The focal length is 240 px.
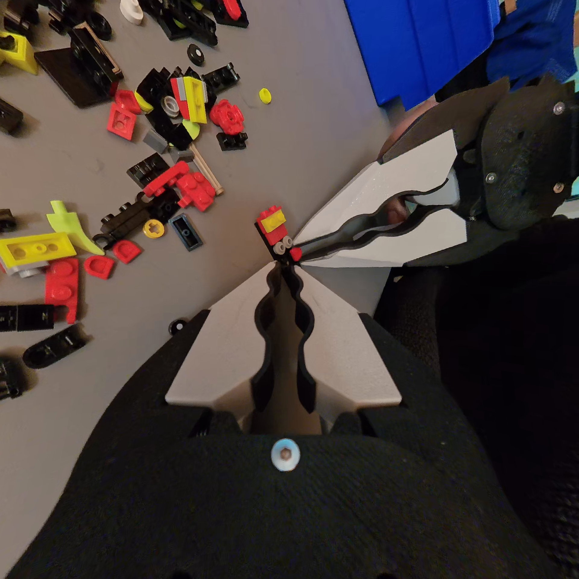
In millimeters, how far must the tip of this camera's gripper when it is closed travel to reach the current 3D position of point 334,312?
64

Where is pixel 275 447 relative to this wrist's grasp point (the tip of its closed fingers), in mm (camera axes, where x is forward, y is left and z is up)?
(-101, 3, -48)

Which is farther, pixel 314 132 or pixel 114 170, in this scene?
pixel 314 132

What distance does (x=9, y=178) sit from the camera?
3.04 inches

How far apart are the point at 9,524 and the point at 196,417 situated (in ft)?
0.24

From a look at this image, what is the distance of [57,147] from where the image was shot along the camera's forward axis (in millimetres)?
86

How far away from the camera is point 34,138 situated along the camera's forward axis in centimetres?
8.2

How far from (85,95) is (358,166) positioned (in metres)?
0.21

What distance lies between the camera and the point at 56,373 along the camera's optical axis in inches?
3.23

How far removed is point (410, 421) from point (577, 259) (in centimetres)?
30.2

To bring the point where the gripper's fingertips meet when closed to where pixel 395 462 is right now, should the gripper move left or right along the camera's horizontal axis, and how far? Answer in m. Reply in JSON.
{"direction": "right", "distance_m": 0.021}

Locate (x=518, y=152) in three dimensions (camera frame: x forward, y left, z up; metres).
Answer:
(0.131, -0.123, 0.074)

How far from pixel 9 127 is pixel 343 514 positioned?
135 mm

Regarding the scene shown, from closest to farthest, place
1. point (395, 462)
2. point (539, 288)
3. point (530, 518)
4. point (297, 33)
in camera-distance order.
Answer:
1. point (395, 462)
2. point (530, 518)
3. point (297, 33)
4. point (539, 288)

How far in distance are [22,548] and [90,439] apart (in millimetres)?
60

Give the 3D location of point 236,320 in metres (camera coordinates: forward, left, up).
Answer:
(0.091, 0.020, -0.012)

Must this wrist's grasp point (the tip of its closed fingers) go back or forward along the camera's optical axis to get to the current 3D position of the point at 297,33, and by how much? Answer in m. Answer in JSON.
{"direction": "forward", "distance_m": 0.031}

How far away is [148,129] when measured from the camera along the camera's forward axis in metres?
0.11

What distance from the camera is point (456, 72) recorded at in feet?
0.74

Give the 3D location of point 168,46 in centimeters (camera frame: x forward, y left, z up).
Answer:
(11.5, 5.7, 11.5)

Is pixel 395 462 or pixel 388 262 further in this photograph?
pixel 388 262

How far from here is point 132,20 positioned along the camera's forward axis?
0.339ft

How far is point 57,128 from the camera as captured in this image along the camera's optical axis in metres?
0.09

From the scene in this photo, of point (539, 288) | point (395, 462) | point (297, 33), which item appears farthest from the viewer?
point (539, 288)

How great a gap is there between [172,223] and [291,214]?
8.2 cm

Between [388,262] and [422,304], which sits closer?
[388,262]

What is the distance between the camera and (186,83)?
0.347 feet
